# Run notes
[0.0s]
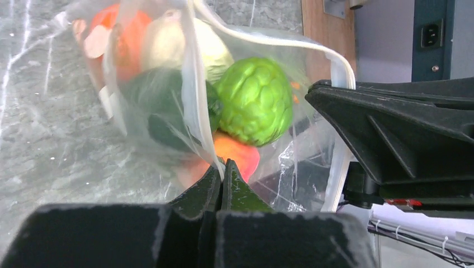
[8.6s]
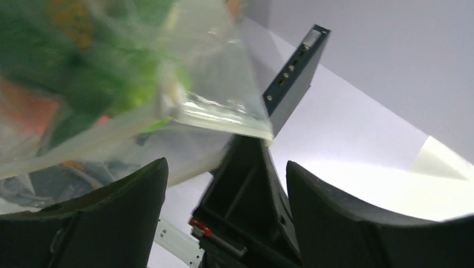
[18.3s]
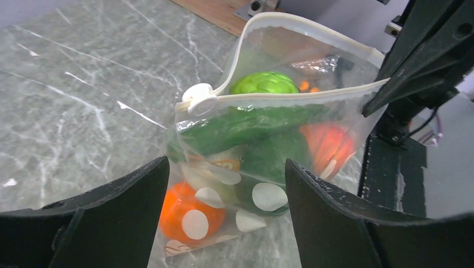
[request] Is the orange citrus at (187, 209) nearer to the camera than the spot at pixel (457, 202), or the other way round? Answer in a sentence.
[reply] It looks like the orange citrus at (187, 209) is nearer.
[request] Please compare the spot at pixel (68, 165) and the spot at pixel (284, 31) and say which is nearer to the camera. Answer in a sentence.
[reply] Pretty sure it's the spot at pixel (284, 31).
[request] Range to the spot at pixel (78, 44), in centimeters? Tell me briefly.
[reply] Roughly 46.3 cm.
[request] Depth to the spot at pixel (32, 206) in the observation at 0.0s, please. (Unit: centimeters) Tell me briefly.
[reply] About 24.4 cm.
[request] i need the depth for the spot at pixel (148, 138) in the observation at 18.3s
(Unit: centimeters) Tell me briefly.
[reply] Looks like 37.8 cm.
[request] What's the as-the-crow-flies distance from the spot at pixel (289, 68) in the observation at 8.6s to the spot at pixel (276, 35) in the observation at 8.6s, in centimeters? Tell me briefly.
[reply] Roughly 47.4 cm in a straight line.
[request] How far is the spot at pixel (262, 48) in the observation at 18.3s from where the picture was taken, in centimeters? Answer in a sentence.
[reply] The spot at pixel (262, 48) in the observation at 18.3s sits about 22.4 cm away.
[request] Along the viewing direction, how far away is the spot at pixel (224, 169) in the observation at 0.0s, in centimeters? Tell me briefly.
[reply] Somewhere near 12.3 cm.
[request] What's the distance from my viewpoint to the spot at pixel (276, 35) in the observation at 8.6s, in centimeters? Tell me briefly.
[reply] About 95.1 cm from the camera.
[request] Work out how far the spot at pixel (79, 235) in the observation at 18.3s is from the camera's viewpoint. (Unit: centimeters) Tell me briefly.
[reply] 6.4 cm from the camera.
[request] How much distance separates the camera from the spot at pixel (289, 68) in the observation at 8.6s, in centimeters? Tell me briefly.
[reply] About 54.5 cm.
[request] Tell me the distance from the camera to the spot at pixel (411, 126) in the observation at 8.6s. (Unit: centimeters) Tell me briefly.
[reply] 91.5 cm or so.
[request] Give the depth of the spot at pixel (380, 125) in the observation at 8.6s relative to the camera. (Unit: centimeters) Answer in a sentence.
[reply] The depth is 90.9 cm.
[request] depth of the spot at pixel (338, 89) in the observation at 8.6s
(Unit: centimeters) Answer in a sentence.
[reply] Its depth is about 93.1 cm.
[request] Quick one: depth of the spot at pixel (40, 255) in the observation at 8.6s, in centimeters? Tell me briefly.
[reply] 5.6 cm.
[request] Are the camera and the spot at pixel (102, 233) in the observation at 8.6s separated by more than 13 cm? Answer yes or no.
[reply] no
